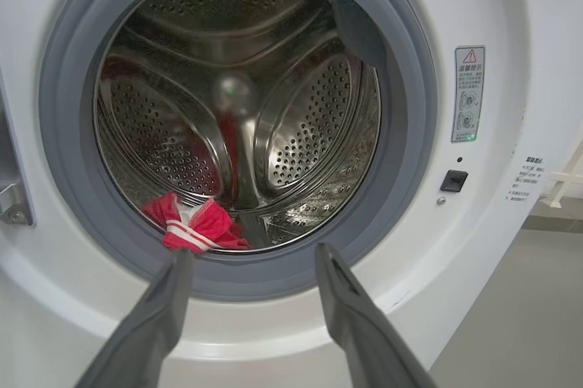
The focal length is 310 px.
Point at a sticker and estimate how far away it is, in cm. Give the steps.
Position in the image: (469, 53)
Edges: (466, 141), (470, 47)
Apparent span = √((470 − 466)² + (141 − 47)²) = 94 px
Actual span ≈ 8.0 cm
Distance from the camera = focal length × actual span / apparent span = 310 × 8.0 / 94 = 26.4 cm
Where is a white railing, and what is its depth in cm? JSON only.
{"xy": [568, 176], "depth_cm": 131.0}
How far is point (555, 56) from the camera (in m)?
0.233
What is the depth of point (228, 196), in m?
0.629
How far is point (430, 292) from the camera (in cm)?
34.6
